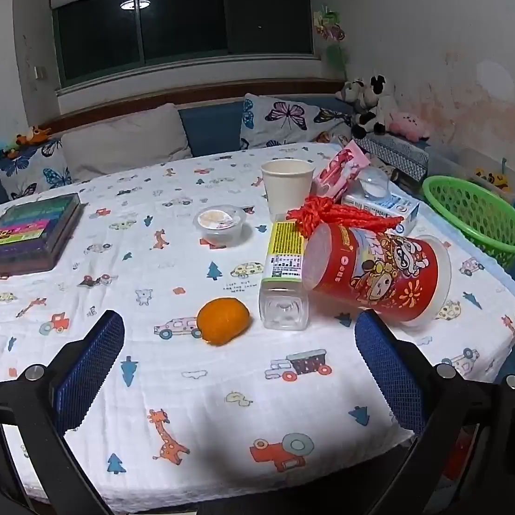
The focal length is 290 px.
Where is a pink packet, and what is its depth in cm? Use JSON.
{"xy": [350, 160], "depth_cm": 37.2}
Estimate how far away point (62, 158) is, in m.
1.156
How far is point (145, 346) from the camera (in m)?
0.250
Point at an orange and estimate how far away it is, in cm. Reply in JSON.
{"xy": [223, 319], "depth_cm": 24.7}
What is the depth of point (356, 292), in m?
0.198
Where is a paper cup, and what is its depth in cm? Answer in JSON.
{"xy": [288, 179], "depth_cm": 36.3}
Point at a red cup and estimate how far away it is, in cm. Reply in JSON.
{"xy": [394, 275], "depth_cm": 19.2}
